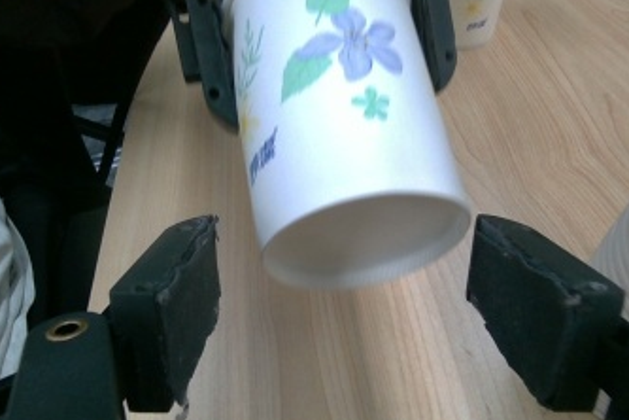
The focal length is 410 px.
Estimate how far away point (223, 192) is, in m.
0.286
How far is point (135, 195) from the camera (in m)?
0.302
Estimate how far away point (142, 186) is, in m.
0.307
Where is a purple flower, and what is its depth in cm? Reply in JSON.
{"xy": [365, 44], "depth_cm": 9.9}
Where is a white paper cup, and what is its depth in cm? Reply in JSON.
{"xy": [359, 199], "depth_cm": 8.9}
